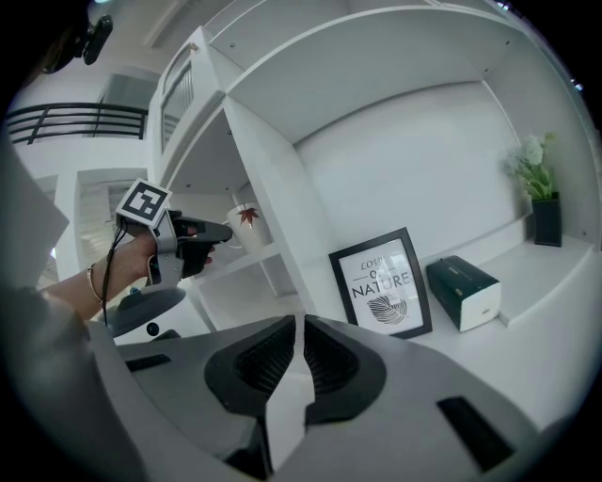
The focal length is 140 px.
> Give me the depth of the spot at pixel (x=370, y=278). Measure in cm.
Estimated at 24.3 cm.
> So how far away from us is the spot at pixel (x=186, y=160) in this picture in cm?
It's about 22.0 cm away.
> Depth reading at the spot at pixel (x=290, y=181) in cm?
Around 24.3 cm.
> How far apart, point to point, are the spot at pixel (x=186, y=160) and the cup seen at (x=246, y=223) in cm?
Roughly 18.8 cm.
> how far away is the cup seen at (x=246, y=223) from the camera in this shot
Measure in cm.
25.6 cm.
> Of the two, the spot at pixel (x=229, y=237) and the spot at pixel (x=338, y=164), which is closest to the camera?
The spot at pixel (x=229, y=237) is nearer.
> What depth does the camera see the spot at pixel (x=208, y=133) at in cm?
18.9 cm.
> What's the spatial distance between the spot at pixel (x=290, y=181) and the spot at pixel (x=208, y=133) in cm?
I get 17.5 cm.
